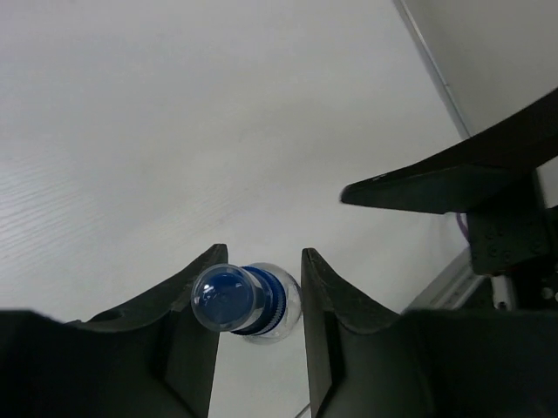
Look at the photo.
What's the depth of pixel (181, 43) in this frame in cm?
It's roughly 37.6 cm from the lens.

What's the depth of pixel (168, 88) in this frame in cm?
It's roughly 35.9 cm from the lens.

What's the depth of pixel (540, 279) in this frame in cm?
It's roughly 16.7 cm from the lens.

What's the depth of pixel (137, 79) in this frame in cm?
It's roughly 34.5 cm from the lens.

What's the depth of pixel (384, 40) in this frame in cm?
It's roughly 54.3 cm from the lens.

What's the depth of pixel (486, 218) in this frame in cm?
It's roughly 18.4 cm from the lens.

I'd like the distance from the camera to pixel (370, 235). Measure in cm.
That's 44.9 cm.

